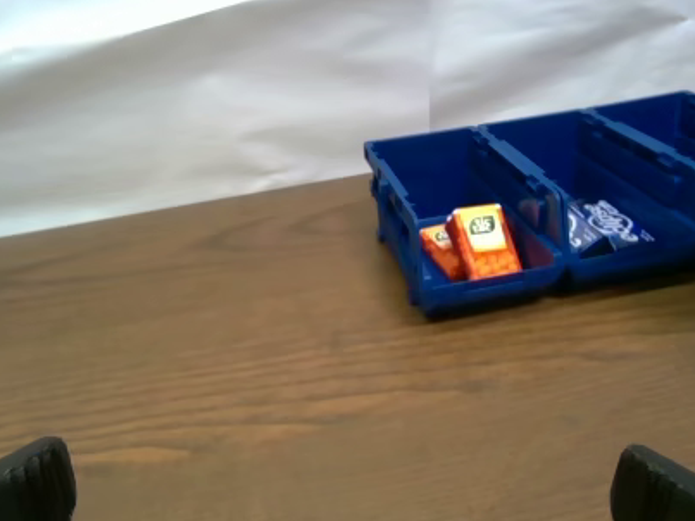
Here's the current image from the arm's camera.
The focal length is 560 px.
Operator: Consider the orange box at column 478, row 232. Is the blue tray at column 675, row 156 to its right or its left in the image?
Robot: right
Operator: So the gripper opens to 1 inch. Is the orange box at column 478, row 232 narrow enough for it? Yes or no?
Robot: no
